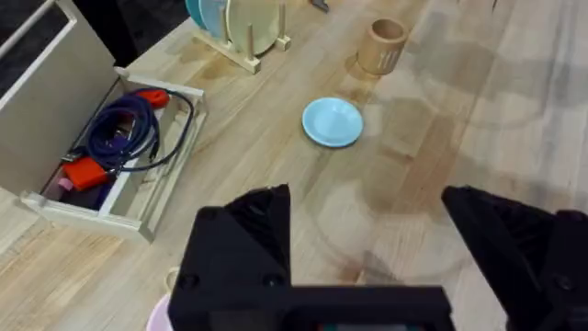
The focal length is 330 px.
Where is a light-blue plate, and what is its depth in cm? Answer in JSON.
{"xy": [332, 116], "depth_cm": 44.8}
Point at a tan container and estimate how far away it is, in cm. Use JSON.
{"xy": [380, 49], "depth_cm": 46.1}
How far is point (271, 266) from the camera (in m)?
0.114
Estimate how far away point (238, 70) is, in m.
0.485
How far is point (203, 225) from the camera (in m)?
0.136
